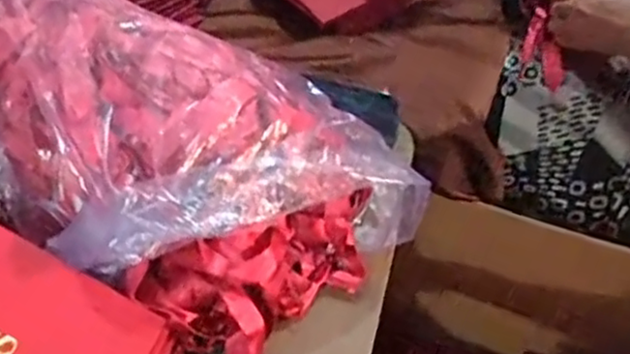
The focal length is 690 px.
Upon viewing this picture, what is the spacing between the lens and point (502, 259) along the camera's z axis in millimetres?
856

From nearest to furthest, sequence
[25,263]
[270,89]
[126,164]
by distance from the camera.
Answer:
[25,263]
[126,164]
[270,89]

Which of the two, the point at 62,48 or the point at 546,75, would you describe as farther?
the point at 546,75

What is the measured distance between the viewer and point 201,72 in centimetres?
51.7

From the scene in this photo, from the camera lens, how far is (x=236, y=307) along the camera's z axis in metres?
0.482

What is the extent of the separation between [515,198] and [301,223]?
46.0cm

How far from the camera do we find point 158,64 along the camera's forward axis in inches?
20.34

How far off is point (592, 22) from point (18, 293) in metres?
0.676

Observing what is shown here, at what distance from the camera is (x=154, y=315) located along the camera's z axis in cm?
45.9

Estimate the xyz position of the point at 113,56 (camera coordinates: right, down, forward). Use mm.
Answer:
(-156, -93, 520)

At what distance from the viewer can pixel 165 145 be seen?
1.517 feet

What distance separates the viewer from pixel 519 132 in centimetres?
89.3

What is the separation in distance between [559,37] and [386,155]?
0.396 m

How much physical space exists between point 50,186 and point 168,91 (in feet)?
0.361

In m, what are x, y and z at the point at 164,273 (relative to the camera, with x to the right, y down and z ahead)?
(-0.104, 0.066, 0.474)

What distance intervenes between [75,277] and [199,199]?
9.5cm

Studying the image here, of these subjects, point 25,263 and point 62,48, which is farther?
point 62,48

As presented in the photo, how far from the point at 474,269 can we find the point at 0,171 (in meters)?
0.588

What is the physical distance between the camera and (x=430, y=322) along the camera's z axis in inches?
38.92

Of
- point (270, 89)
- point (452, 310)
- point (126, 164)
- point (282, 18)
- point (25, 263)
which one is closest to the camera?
point (25, 263)

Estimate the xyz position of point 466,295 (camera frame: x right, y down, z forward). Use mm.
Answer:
(196, 153, 926)

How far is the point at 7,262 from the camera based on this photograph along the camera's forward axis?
422mm

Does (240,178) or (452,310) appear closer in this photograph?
(240,178)
